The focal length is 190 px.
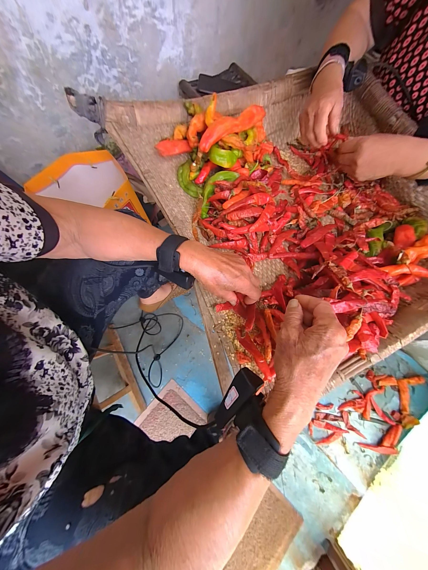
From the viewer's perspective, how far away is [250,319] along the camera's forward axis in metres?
0.322

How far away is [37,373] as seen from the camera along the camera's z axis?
0.230m

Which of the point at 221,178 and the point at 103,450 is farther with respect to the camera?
the point at 221,178

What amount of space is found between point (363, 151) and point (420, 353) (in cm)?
75.6

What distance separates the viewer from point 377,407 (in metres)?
0.662

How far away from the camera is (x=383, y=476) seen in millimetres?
604

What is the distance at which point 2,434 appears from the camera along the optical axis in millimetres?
162

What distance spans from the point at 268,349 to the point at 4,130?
86.3 cm

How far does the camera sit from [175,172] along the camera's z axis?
0.435 metres

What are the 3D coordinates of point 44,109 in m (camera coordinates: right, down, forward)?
(-0.480, -0.497, 0.527)

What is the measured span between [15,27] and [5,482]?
32.79 inches

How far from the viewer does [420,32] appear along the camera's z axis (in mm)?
354

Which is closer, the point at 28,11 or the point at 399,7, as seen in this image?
the point at 399,7

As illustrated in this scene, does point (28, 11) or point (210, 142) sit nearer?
point (210, 142)

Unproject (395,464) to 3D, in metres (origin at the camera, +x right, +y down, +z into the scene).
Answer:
(0.597, 0.589, 0.609)

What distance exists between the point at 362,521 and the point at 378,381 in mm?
410

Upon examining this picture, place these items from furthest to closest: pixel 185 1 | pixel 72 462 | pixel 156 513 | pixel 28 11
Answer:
pixel 185 1 → pixel 28 11 → pixel 72 462 → pixel 156 513

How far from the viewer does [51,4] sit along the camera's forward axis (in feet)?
1.394

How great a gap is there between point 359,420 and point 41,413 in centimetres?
90.5

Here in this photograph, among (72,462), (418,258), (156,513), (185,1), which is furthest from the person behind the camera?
(185,1)

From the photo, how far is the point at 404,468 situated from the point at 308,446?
0.947 ft

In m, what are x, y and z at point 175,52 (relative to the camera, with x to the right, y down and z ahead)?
(-0.133, -0.792, 0.633)

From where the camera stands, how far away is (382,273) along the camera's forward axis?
31.9cm
